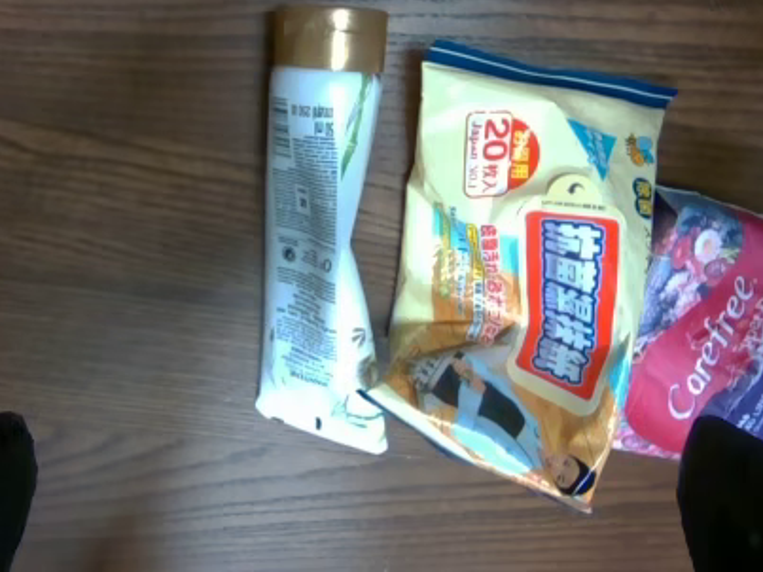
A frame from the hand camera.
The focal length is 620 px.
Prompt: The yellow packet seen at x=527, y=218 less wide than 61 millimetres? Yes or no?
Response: no

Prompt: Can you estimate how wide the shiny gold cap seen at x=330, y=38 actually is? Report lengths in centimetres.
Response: Close to 2.4 centimetres.

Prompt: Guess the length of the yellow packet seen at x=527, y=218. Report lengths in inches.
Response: Somewhere around 7.3 inches.

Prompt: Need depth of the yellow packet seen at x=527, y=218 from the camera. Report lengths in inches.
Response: The depth is 11.0 inches.

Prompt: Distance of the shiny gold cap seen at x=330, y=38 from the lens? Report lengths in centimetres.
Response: 24.6 centimetres, roughly.

